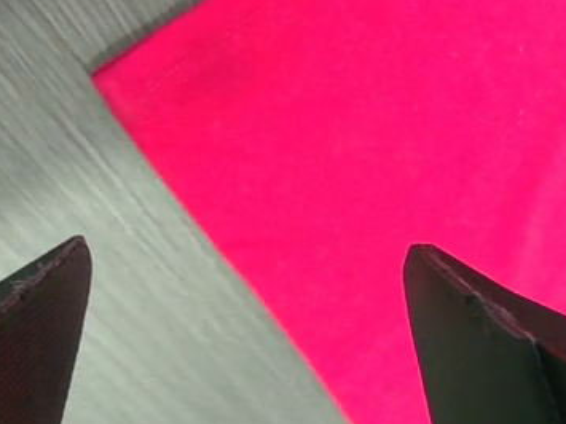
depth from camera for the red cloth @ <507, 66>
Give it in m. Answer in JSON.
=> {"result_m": 0.274}
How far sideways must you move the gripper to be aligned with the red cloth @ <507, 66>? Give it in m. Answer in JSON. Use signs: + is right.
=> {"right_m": 0.110}
